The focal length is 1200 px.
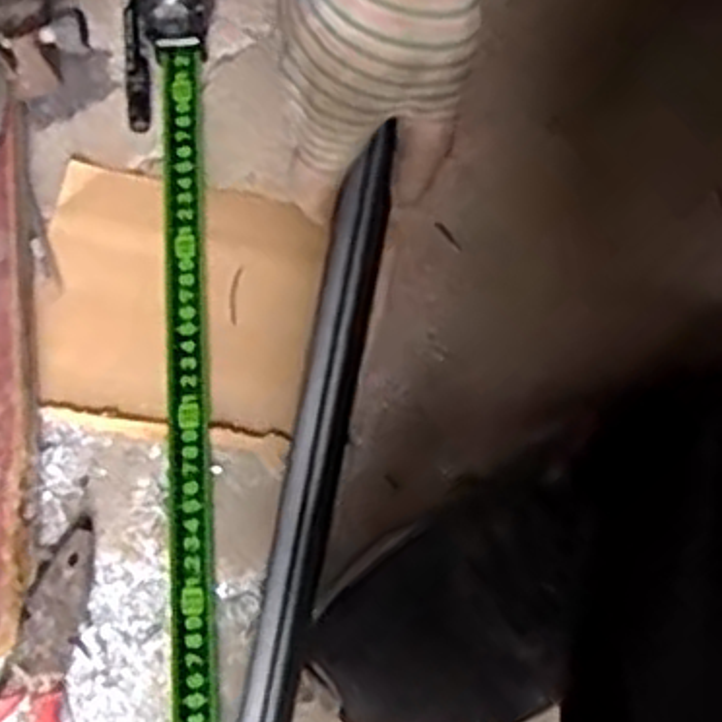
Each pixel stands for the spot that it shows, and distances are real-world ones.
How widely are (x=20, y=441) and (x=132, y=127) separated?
20.0cm

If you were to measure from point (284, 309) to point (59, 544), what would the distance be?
0.588 ft

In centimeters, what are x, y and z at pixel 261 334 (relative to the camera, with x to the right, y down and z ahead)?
(-5.7, -1.5, 68.4)

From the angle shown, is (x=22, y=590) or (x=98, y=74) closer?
(x=22, y=590)

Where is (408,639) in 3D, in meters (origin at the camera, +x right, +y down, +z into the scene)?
(0.023, 0.132, 0.574)

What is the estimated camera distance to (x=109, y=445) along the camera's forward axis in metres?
0.661

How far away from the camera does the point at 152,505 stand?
655 mm

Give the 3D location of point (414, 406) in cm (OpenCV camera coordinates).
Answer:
(3.0, 2.5, 66.9)

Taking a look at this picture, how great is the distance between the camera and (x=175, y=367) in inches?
26.32

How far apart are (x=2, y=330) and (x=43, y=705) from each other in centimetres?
19.6

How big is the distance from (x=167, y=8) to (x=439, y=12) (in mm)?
245

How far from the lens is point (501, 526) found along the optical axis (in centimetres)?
57.3

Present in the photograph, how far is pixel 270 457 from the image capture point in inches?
26.17

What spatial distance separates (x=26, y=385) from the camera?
647mm

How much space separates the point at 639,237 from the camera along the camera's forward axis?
27.41 inches

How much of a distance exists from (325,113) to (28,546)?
28.8 centimetres

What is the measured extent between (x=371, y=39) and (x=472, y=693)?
317 mm

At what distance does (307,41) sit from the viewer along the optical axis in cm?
51.0

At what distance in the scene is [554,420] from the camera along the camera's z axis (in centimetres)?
66.6
